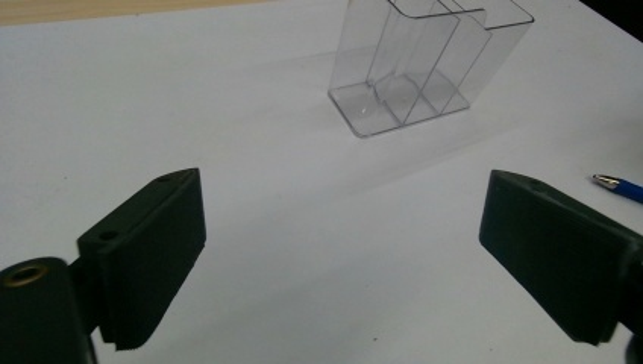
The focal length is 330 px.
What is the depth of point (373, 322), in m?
0.19
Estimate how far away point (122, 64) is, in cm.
26.5
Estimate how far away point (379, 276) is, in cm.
20.1
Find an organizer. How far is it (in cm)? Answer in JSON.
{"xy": [422, 52], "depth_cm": 20.5}
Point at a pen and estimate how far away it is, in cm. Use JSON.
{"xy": [617, 185], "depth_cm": 26.7}
